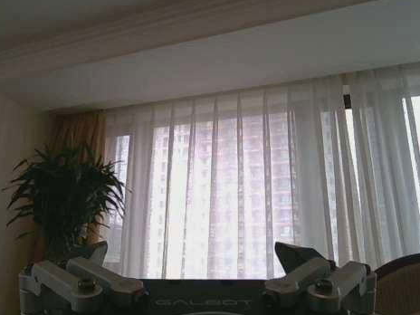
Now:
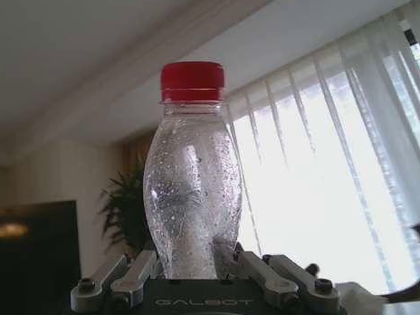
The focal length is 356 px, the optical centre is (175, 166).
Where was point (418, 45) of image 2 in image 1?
[351, 111]
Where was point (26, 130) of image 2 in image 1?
out of view
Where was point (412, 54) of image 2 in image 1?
[345, 117]
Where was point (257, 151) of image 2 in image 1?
[188, 161]
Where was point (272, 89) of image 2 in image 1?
[220, 107]
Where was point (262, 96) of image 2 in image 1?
[208, 110]
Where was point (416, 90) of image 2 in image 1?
[339, 149]
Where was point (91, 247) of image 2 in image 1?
out of view
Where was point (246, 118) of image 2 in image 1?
[188, 126]
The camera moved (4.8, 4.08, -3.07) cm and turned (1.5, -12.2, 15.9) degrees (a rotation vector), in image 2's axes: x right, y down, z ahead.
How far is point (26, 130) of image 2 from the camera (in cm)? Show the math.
Match in image 1: out of view, so can't triangulate
Depth ~ 317.4 cm
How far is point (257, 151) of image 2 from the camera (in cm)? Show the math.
Match in image 1: (188, 161)
Lens distortion: small
Corrected for the turn = (188, 161) rotated by (-1.5, 12.2, -15.9) degrees = (264, 156)
Shift in x = 264 - 257 = 7 px, too small to triangulate
Depth ~ 270.1 cm
